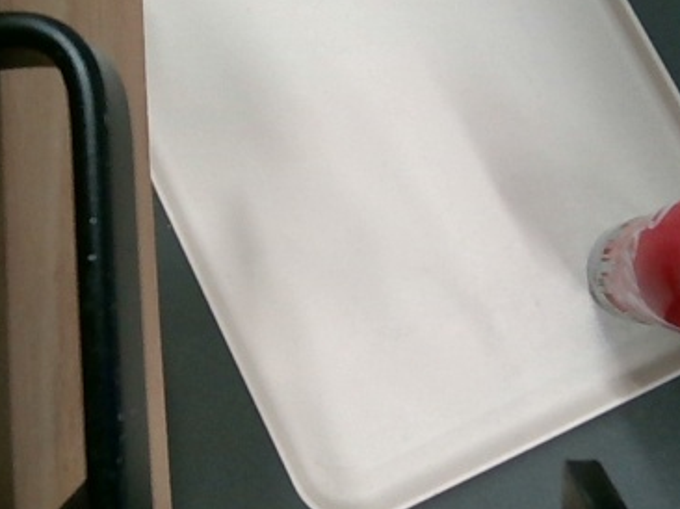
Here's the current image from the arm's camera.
- Camera distance of pixel [411, 324] (inches)? Just the number.
= 15.2
- How far away from the viewer does pixel [119, 400] sit (inches)? Just the number.
= 4.8
- Is pixel [175, 478] in excess of 7 inches from the lens? Return a boolean.
= True
- Tell me the distance from the viewpoint to pixel [281, 415]. Use inches. Just the number.
= 15.5
